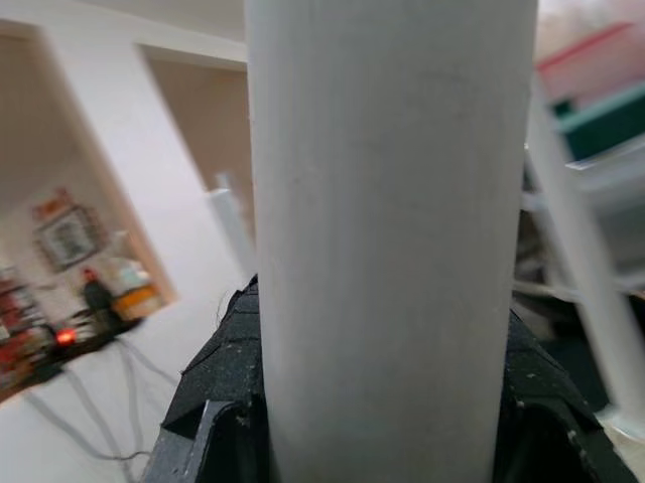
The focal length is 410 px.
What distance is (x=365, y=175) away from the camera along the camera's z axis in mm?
52

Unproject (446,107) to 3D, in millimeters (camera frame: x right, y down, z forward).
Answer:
(16, -16, 51)

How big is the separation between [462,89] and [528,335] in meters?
0.047

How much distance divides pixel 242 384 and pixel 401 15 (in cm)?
5.4

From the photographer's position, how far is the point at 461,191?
5.4cm

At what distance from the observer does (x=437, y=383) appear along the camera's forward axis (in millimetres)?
54

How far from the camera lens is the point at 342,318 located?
0.175 feet

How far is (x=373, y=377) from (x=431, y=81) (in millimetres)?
38

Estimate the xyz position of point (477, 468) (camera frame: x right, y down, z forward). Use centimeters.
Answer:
(2.2, 3.4, 5.9)

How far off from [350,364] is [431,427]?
0.57 inches

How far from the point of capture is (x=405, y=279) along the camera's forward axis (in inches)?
2.12

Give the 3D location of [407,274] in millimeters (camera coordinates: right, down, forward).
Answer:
(11, 5, 54)

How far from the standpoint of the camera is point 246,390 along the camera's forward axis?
6.0cm

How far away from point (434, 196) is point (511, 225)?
0.047 ft

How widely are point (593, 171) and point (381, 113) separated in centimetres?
59.3

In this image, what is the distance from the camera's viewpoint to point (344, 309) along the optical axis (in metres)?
0.053

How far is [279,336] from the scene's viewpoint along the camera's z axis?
2.20 inches

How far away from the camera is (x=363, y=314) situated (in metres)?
0.053
